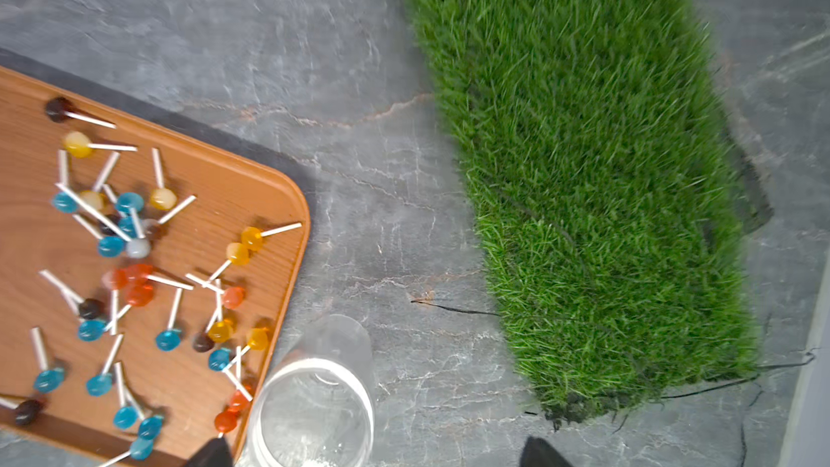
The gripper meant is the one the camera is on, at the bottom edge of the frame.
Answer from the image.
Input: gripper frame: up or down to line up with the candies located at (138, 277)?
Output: Down.
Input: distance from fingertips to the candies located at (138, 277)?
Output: 221mm.
